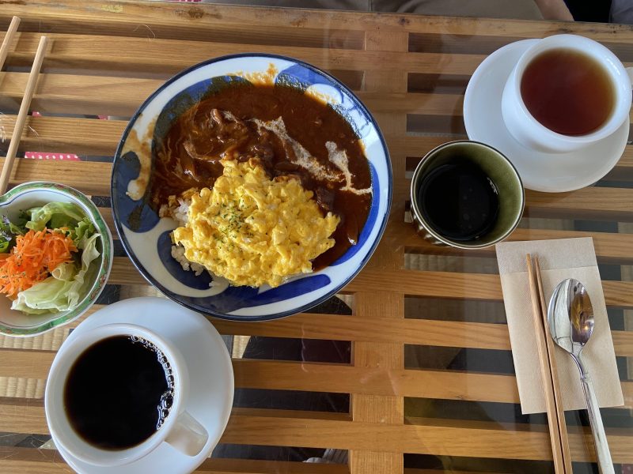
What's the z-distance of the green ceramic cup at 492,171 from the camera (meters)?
0.446
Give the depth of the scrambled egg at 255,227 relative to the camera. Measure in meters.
0.437
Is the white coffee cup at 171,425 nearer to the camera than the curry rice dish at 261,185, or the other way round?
white coffee cup
